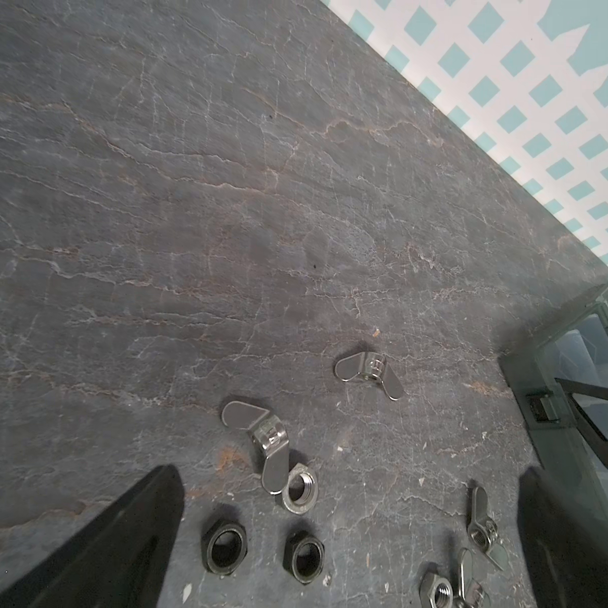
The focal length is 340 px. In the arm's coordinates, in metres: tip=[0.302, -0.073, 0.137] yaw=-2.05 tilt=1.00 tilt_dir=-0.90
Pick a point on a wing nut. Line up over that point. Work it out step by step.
Wing nut: pixel (266, 447)
Spot straight below the gripper: (220, 472)
Error right in the picture: about 0.020 m
Error up in the picture: about 0.013 m
Picture right, in the arm's axes = (cos(yaw), sin(yaw)) = (cos(-2.05), sin(-2.05)) = (-0.461, -0.887)
Picture up, in the arm's axes = (-sin(yaw), cos(yaw)) = (0.887, -0.461)
Move = error right * picture right + error up * picture up = 0.020 * (-0.461, -0.887) + 0.013 * (0.887, -0.461) = (0.002, -0.024) m
Target = tip + move = (0.302, -0.073) + (0.002, -0.024) = (0.304, -0.097) m
Distance to move = sqrt(0.002^2 + (-0.024)^2) = 0.024 m
Lined up already (within 0.02 m)? 0.024 >= 0.02, so no
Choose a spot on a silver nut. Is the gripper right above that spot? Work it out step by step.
Silver nut: pixel (301, 490)
Spot straight below the gripper: (220, 472)
Error right in the picture: about 0.050 m
Error up in the picture: about -0.010 m
Picture right, in the arm's axes = (cos(yaw), sin(yaw)) = (cos(-2.05), sin(-2.05)) = (-0.461, -0.887)
Picture up, in the arm's axes = (-sin(yaw), cos(yaw)) = (0.887, -0.461)
Move = error right * picture right + error up * picture up = 0.050 * (-0.461, -0.887) + (-0.010) * (0.887, -0.461) = (-0.032, -0.040) m
Target = tip + move = (0.302, -0.073) + (-0.032, -0.040) = (0.270, -0.113) m
Distance to move = sqrt((-0.032)^2 + (-0.040)^2) = 0.051 m
Lined up (within 0.02 m)? 0.051 >= 0.02, so no
